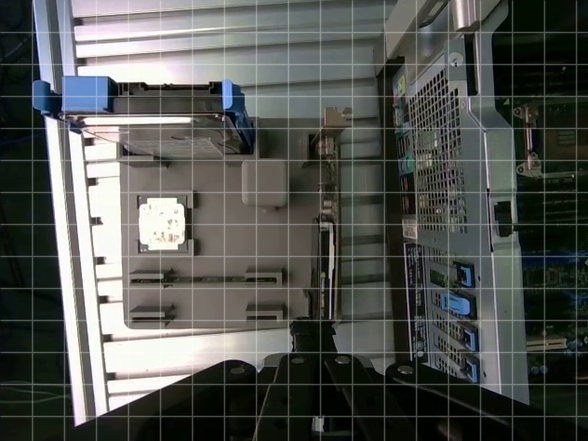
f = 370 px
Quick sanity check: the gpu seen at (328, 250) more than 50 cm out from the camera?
no

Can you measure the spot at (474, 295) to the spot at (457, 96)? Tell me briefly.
About 12.5 cm.

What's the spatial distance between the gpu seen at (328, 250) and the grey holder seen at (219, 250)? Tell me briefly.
12.5 cm

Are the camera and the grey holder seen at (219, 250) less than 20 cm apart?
no

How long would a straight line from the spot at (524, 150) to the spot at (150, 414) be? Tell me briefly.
Around 38.8 cm, point to point.

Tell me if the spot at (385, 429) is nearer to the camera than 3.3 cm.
no

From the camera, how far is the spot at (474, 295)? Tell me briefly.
22.6 cm.

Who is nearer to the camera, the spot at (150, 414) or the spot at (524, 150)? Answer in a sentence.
That's the spot at (150, 414).

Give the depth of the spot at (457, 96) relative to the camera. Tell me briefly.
23.0 cm or so.

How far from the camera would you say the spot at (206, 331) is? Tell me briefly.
37.0 cm, roughly.

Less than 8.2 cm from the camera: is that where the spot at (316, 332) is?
no

